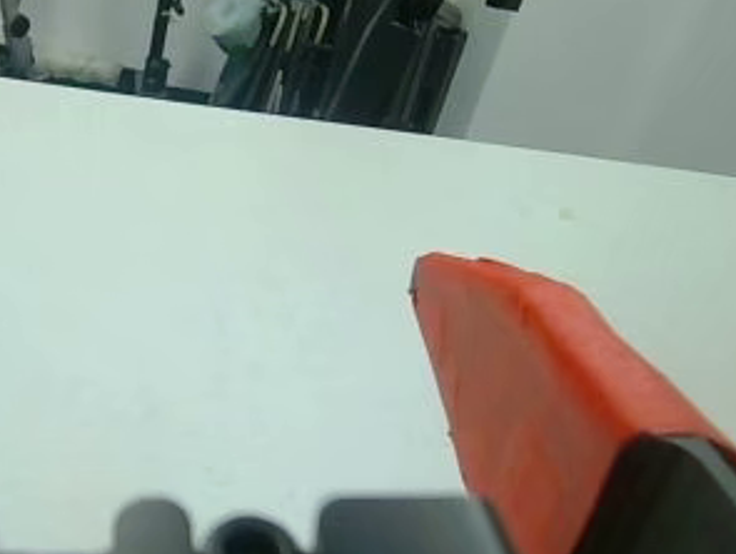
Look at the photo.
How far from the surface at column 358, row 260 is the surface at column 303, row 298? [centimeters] 7.9 cm
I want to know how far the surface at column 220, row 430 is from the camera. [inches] 9.9 in
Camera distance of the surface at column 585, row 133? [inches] 133.1 in
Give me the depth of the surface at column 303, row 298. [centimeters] 37.7 cm
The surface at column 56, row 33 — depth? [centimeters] 321.0 cm
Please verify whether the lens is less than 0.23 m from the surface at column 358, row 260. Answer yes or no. no
